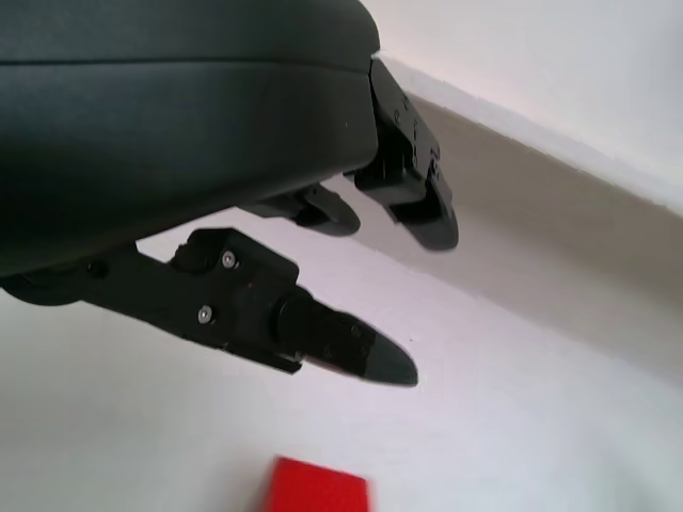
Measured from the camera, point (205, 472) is 22.8 centimeters away.
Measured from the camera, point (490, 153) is 46.2 centimeters away.
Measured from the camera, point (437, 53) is 44.5 centimeters away.
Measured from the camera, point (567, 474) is 31.5 centimeters away.
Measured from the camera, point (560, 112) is 45.2 centimeters away.
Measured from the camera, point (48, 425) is 22.1 centimeters away.
